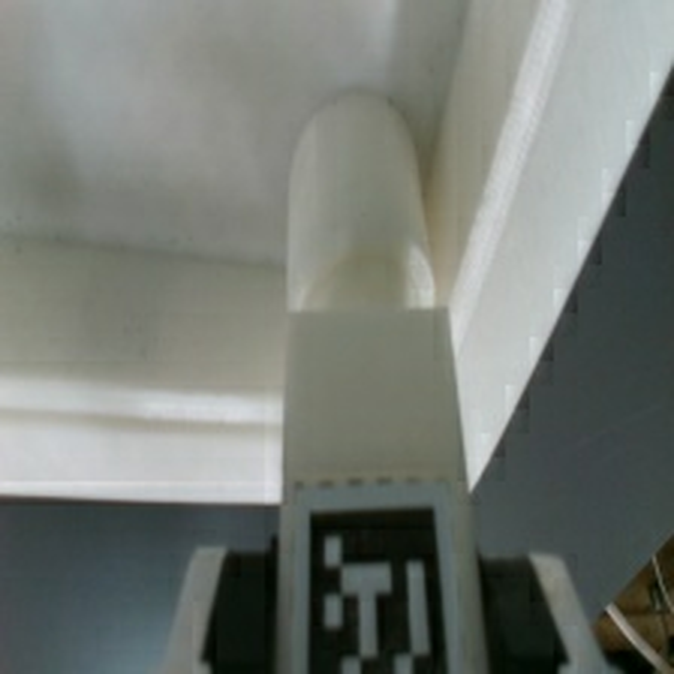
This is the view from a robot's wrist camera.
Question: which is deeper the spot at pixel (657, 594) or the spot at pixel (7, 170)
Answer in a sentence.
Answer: Checking the spot at pixel (657, 594) against the spot at pixel (7, 170), the farther from the camera turns out to be the spot at pixel (657, 594).

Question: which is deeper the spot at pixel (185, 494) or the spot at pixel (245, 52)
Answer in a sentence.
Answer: Checking the spot at pixel (185, 494) against the spot at pixel (245, 52), the farther from the camera turns out to be the spot at pixel (185, 494).

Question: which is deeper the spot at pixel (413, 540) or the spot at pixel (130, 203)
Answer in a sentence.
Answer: Checking the spot at pixel (413, 540) against the spot at pixel (130, 203), the farther from the camera turns out to be the spot at pixel (130, 203).

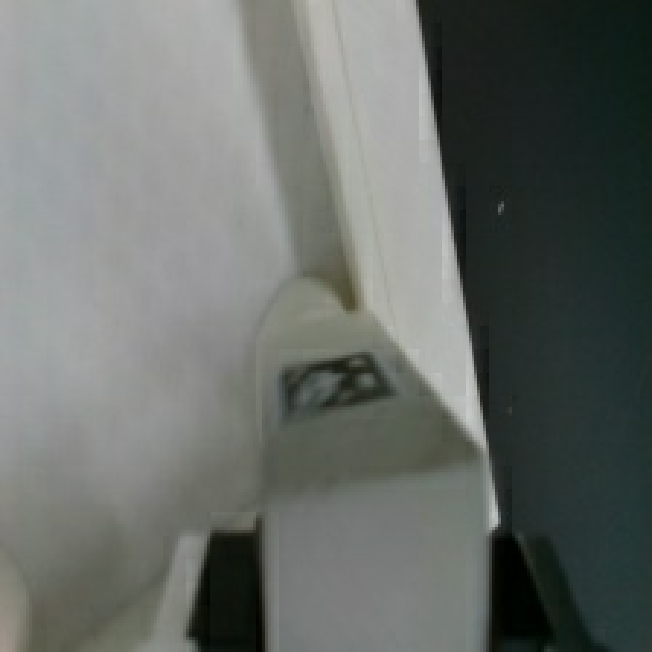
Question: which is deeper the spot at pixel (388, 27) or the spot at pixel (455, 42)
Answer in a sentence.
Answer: Checking the spot at pixel (388, 27) against the spot at pixel (455, 42), the farther from the camera turns out to be the spot at pixel (455, 42).

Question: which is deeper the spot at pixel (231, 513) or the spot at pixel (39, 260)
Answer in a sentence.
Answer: Checking the spot at pixel (231, 513) against the spot at pixel (39, 260), the farther from the camera turns out to be the spot at pixel (231, 513).

